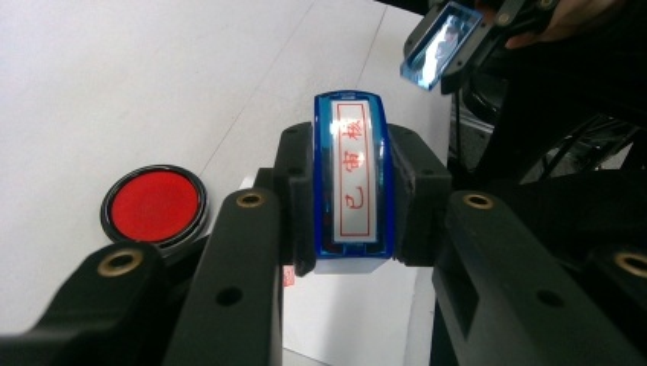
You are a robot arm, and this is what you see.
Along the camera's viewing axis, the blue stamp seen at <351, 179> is 4 in out.
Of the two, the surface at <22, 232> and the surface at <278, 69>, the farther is the surface at <278, 69>.
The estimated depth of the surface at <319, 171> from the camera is 4 in.
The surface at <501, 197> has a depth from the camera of 12 in.
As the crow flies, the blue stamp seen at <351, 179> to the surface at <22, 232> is 9 in.
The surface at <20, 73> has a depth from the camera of 11 in.
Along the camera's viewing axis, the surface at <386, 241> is 4 in out.
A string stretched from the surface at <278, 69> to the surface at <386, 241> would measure 12 in.
